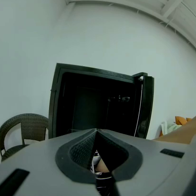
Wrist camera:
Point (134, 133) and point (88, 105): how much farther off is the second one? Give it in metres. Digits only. 0.29
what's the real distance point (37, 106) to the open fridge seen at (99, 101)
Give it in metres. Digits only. 0.71
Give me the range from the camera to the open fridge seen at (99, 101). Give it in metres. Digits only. 0.58
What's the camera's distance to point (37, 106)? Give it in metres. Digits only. 0.66
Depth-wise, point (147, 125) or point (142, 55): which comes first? point (147, 125)
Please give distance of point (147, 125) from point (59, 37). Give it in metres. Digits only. 1.23
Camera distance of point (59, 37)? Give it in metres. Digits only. 0.69
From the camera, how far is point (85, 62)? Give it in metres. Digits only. 0.74
